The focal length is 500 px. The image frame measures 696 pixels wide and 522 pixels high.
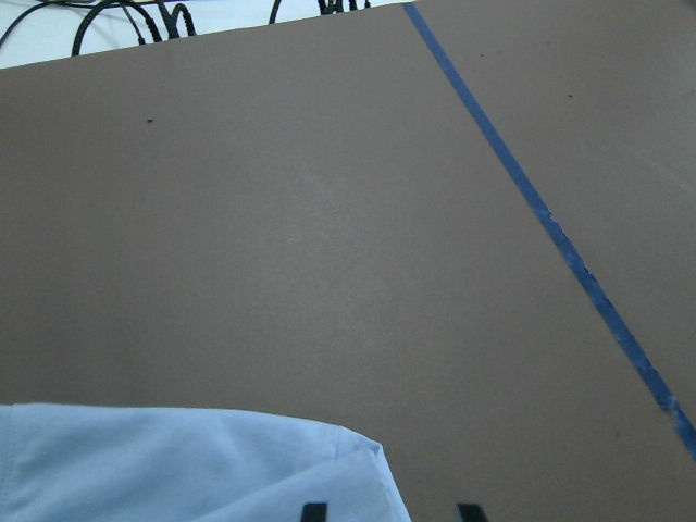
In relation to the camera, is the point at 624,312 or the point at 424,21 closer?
the point at 624,312

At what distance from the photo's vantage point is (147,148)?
319mm

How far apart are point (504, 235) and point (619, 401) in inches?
4.25

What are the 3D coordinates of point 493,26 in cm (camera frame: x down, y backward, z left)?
(-18.9, -40.8, -11.7)

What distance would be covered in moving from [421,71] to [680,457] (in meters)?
0.290

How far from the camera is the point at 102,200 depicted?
29.6cm

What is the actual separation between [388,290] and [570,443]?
11.6 centimetres

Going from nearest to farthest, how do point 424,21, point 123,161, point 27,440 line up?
1. point 27,440
2. point 123,161
3. point 424,21

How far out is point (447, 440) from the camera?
0.782 feet

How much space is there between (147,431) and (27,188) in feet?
0.553

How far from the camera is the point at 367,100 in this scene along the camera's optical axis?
1.162 ft

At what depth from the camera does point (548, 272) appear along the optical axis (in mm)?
290

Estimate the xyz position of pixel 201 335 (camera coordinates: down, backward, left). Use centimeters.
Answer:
(3.9, -25.7, 7.6)

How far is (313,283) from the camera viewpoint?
0.908ft

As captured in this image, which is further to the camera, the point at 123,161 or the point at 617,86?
the point at 617,86

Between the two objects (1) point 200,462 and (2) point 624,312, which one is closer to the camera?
(1) point 200,462

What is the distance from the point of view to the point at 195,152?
12.58 inches

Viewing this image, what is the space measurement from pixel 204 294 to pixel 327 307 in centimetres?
6.6

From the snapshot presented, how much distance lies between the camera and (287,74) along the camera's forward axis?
0.362m

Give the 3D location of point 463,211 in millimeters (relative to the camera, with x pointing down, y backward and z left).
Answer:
(-29, -309, -70)

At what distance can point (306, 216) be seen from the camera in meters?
0.299

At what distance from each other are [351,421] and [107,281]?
0.149 metres

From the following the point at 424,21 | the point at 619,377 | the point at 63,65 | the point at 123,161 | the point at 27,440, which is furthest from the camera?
the point at 424,21
